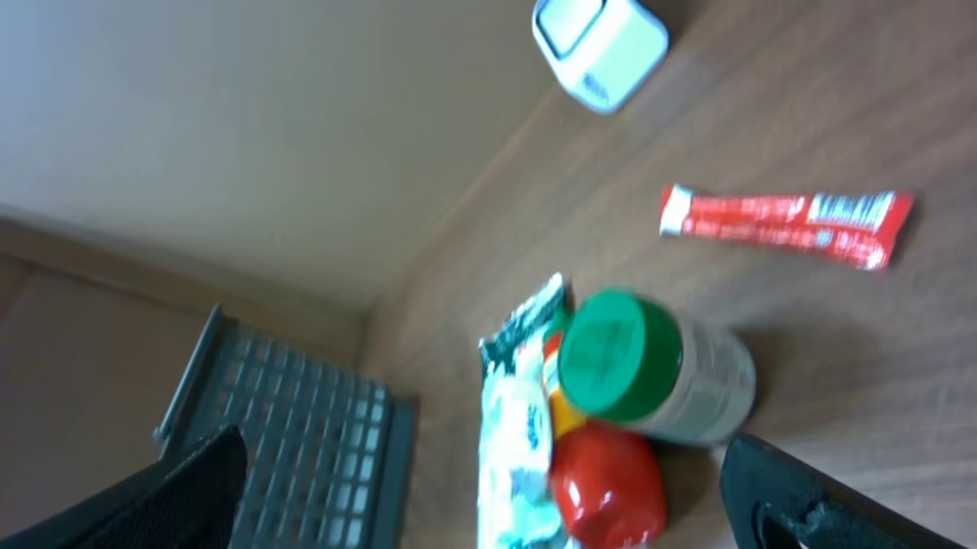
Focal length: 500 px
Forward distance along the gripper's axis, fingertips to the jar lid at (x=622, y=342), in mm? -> 129 mm
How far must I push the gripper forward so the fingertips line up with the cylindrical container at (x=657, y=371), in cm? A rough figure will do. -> 11 cm
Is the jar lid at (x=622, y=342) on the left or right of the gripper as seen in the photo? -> Right
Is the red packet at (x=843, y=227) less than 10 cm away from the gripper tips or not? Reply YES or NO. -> NO
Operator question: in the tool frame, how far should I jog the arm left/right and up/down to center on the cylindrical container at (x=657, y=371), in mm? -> Right: 78 mm and down: 62 mm
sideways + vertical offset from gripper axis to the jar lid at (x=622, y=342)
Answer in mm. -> Right: 65 mm and down: 56 mm
